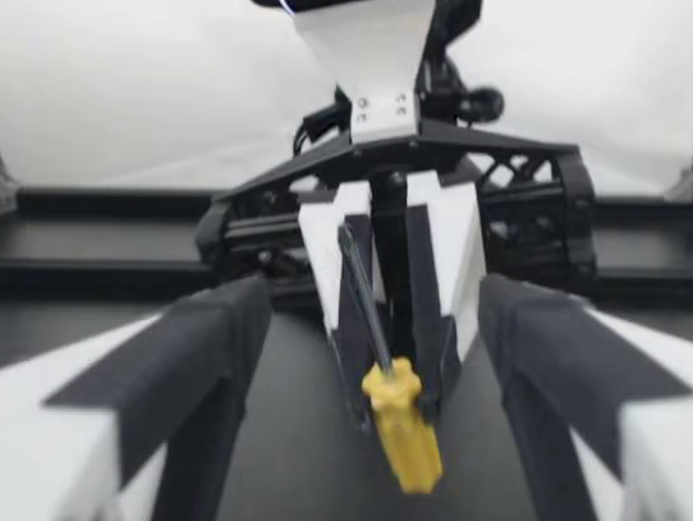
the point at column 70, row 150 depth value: 870 mm
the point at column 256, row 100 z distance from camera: 879 mm
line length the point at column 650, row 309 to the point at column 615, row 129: 264 mm
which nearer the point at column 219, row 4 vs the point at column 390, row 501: the point at column 390, row 501
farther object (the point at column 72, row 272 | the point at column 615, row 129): the point at column 615, row 129
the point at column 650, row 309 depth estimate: 635 mm
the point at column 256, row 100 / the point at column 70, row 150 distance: 201 mm
